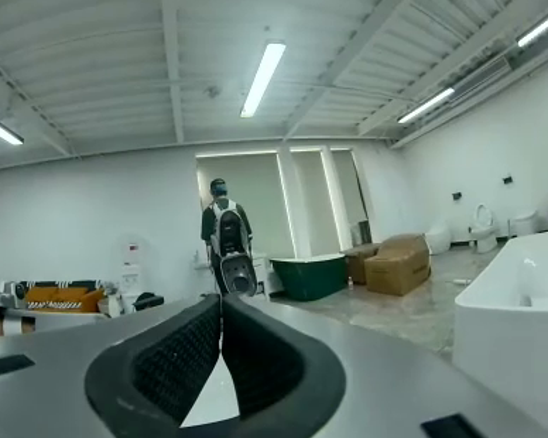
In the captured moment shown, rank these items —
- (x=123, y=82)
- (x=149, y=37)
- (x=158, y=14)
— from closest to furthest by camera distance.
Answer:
(x=158, y=14)
(x=149, y=37)
(x=123, y=82)

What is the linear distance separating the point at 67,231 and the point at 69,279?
0.783 m

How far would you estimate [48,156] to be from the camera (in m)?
2.170

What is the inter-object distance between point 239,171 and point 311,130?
1.642 m

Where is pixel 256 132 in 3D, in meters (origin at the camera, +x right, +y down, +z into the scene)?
(-0.270, -1.520, 3.550)

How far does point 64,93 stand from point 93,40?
3.021 ft

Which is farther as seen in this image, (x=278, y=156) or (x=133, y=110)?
(x=278, y=156)

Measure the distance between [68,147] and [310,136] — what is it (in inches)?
170.71

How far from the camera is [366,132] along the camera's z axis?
421.1 cm

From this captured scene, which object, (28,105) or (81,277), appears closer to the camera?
(28,105)

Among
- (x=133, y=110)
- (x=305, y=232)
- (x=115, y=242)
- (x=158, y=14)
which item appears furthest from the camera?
(x=305, y=232)

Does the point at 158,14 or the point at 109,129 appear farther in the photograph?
the point at 109,129

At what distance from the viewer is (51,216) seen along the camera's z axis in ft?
7.462

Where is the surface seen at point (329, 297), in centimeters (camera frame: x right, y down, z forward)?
(86.0, 117.9, 324.5)

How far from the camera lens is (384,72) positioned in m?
2.634

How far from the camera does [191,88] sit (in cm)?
214.6

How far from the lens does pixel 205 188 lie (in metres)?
3.446

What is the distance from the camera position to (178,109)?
2244 mm

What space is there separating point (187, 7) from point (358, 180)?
4470 mm

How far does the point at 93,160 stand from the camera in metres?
2.625

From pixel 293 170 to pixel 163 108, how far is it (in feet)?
8.417

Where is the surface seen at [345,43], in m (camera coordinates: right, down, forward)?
(0.917, -1.920, 1.964)

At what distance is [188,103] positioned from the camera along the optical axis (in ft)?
7.987
